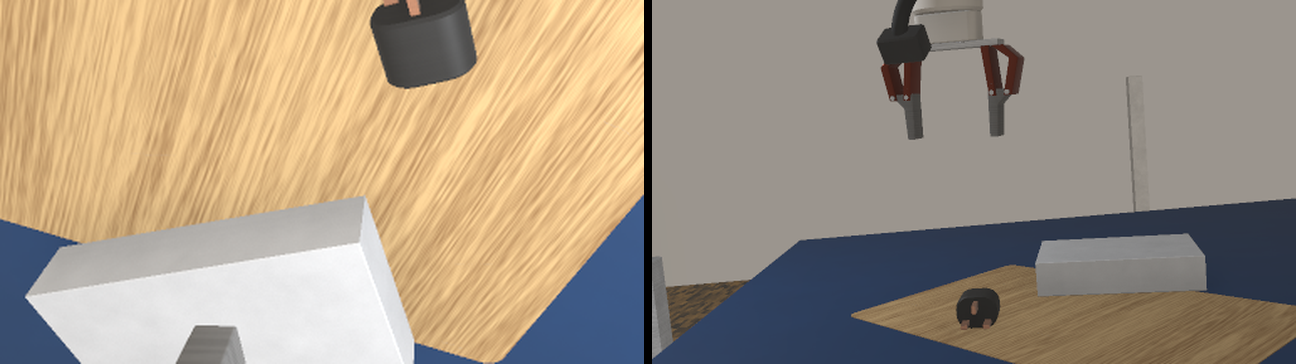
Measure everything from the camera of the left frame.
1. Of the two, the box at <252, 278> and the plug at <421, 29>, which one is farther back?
the box
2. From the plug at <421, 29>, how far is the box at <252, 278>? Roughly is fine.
16 cm
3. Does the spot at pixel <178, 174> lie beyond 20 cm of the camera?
yes
